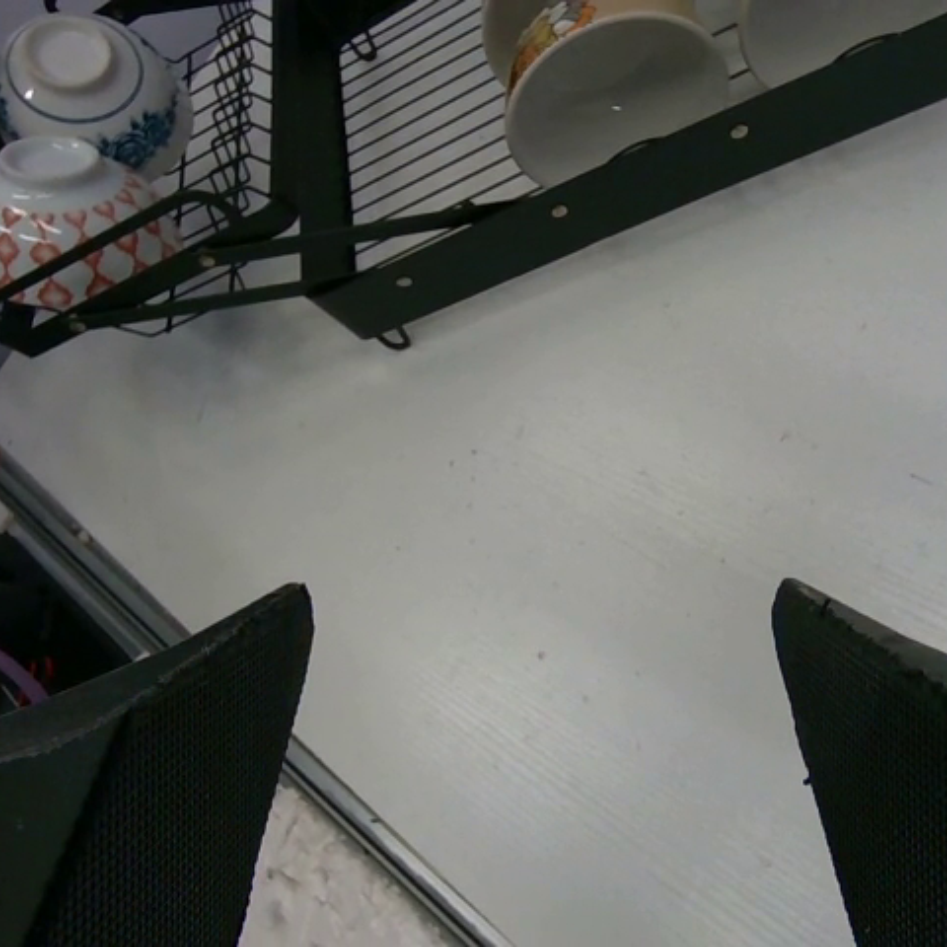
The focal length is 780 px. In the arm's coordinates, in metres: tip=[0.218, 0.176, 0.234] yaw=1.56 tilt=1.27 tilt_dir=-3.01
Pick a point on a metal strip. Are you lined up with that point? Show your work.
Metal strip: pixel (364, 819)
Where the gripper would land, going straight down: (757, 693)
Offset right in the image ~ -0.203 m
Offset up in the image ~ -0.055 m
Image right, in the arm's axes = (cos(yaw), sin(yaw)) = (cos(1.56), sin(1.56)) = (0.011, 1.000)
Image up, in the arm's axes = (-sin(yaw), cos(yaw)) = (-1.000, 0.011)
Move = offset right * image right + offset up * image up = -0.203 * (0.011, 1.000) + (-0.055) * (-1.000, 0.011) = (0.053, -0.204) m
New position = tip + move = (0.218, 0.176) + (0.053, -0.204) = (0.271, -0.028) m
Length of the move = sqrt(0.053**2 + (-0.204)**2) = 0.211 m
Lined up (within 0.02 m)? 0.211 >= 0.02, so no
